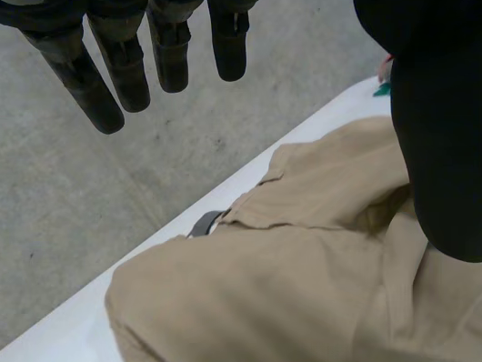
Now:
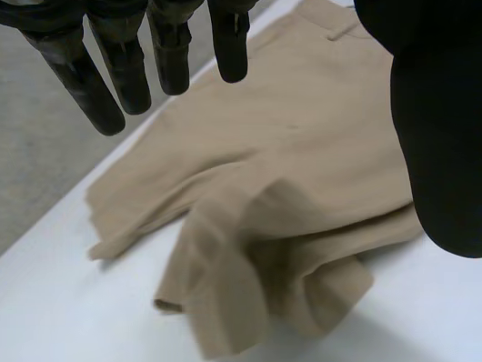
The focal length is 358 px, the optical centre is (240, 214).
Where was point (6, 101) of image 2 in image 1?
[14, 219]
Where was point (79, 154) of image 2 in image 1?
[74, 271]
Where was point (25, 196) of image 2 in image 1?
[11, 310]
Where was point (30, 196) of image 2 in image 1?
[17, 311]
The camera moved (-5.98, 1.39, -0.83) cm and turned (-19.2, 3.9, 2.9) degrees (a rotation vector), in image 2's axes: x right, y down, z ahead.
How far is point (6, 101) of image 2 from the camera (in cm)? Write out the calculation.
Same point in image 1: (14, 219)
Lens distortion: small
With the camera's turn undone = (14, 219) rotated by (19.2, -3.9, -2.9) degrees = (-37, 106)
Shift in x = -37 - 6 = -43 px
Pixels from centre = -37 - 240 = -277 px
Depth = (focal length × move right - pixels from centre × move ahead) / shift = (358 × (-5.98) - (-277) × (-0.83)) / (-43) = (-2140.84 - 229.91) / (-43) = -2370.75 / (-43) = 55.1 cm
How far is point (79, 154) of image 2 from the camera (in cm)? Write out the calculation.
Same point in image 1: (74, 271)
Lens distortion: small
With the camera's turn undone = (74, 271) rotated by (19.2, -3.9, -2.9) degrees = (44, 159)
Shift in x = 44 - 79 = -35 px
Pixels from centre = 44 - 240 = -196 px
Depth = (focal length × move right - pixels from centre × move ahead) / shift = (358 × (-5.98) - (-196) × (-0.83)) / (-35) = (-2140.84 - 162.68) / (-35) = -2303.52 / (-35) = 65.8 cm
